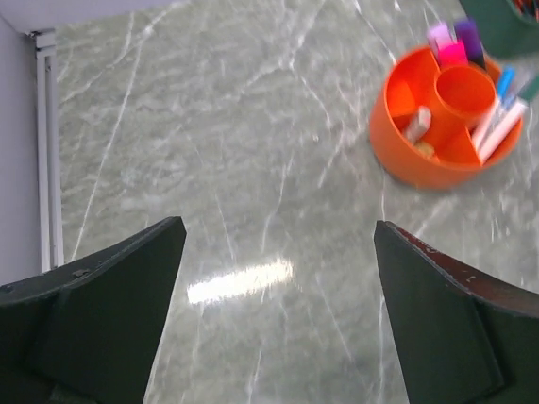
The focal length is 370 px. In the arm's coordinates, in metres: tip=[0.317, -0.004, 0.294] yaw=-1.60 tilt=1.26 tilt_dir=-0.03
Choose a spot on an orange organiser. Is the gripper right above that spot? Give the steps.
Orange organiser: at (398, 148)
Spot straight below the gripper: (287, 293)
Error right in the image ≈ 0.113 m
Error up in the image ≈ 0.138 m
Image right, in the arm's axes = (cos(yaw), sin(yaw)) = (cos(-1.60), sin(-1.60)) = (-0.029, -1.000)
Image up, in the arm's axes = (-sin(yaw), cos(yaw)) = (1.000, -0.029)
Move = error right × image right + error up × image up = 0.113 × (-0.029, -1.000) + 0.138 × (1.000, -0.029) = (0.135, -0.117) m
New position = tip + move = (0.317, -0.004) + (0.135, -0.117) = (0.452, -0.121) m
Distance to move = √(0.135² + (-0.117)²) = 0.179 m
Lined up (within 0.02 m)? 0.179 ≥ 0.02, so no
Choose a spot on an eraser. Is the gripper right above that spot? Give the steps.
Eraser: at (419, 125)
Spot straight below the gripper: (287, 293)
Error right in the image ≈ 0.131 m
Error up in the image ≈ 0.155 m
Image right, in the arm's axes = (cos(yaw), sin(yaw)) = (cos(-1.60), sin(-1.60)) = (-0.029, -1.000)
Image up, in the arm's axes = (-sin(yaw), cos(yaw)) = (1.000, -0.029)
Move = error right × image right + error up × image up = 0.131 × (-0.029, -1.000) + 0.155 × (1.000, -0.029) = (0.151, -0.135) m
New position = tip + move = (0.317, -0.004) + (0.151, -0.135) = (0.468, -0.139) m
Distance to move = √(0.151² + (-0.135)²) = 0.203 m
Lined up (within 0.02 m)? 0.203 ≥ 0.02, so no
